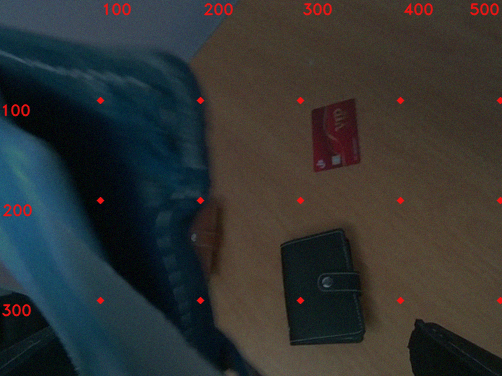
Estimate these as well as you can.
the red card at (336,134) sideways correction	10.5 cm to the right
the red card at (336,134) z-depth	41.4 cm
